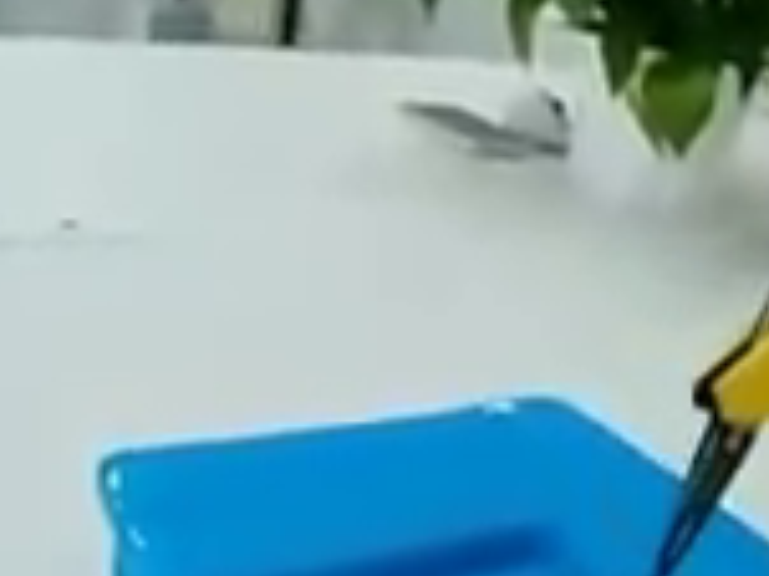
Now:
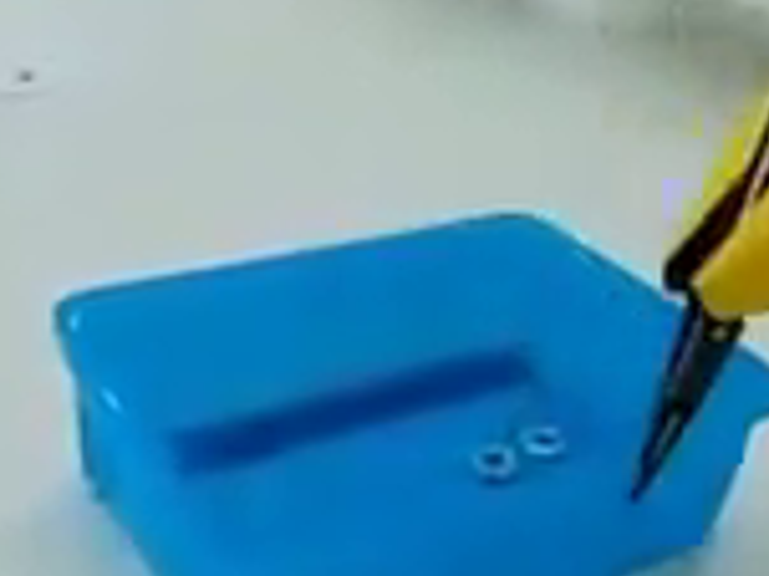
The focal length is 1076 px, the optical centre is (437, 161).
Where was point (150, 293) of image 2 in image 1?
[191, 456]
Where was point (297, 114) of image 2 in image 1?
[335, 282]
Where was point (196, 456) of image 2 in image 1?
out of view
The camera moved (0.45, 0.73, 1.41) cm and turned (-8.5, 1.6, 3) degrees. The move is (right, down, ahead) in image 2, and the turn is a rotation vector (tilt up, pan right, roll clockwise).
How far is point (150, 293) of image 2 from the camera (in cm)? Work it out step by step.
Match in image 1: (191, 456)
Lens distortion: too large to triangulate
Depth: about 28.2 cm
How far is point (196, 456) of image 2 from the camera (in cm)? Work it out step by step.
Match in image 1: out of view, so can't triangulate
Depth: about 29.3 cm
